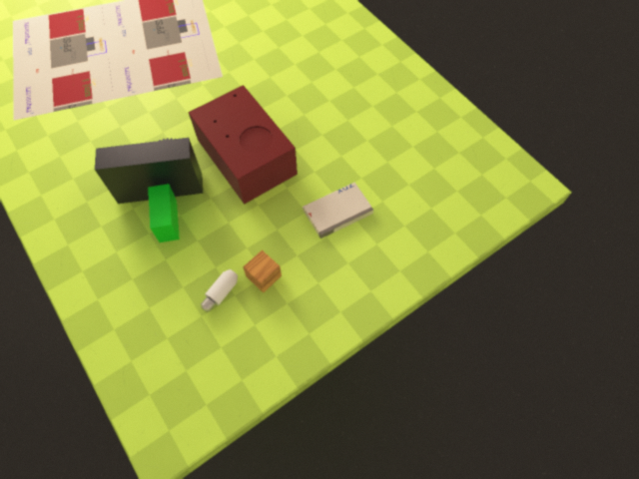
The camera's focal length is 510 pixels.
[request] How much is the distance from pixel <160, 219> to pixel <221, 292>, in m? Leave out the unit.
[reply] 0.11
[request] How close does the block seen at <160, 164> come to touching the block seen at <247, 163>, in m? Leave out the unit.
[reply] 0.02
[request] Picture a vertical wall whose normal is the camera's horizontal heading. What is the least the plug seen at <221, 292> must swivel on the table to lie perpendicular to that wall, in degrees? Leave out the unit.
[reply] 35
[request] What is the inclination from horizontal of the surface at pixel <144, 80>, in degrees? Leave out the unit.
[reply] 0
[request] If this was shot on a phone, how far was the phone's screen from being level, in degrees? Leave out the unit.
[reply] 27
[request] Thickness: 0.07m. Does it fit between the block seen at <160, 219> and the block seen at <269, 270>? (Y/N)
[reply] Y.
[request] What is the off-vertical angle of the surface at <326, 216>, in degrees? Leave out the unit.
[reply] 90
